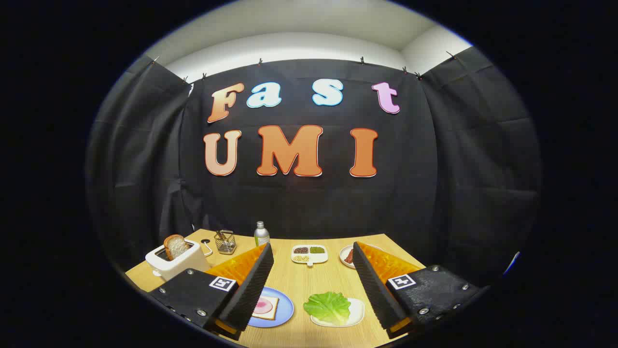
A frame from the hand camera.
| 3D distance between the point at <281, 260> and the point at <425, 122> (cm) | 120.9 |
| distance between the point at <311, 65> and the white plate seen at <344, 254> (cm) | 128.0 |
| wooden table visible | True. |
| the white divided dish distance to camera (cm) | 61.8 |
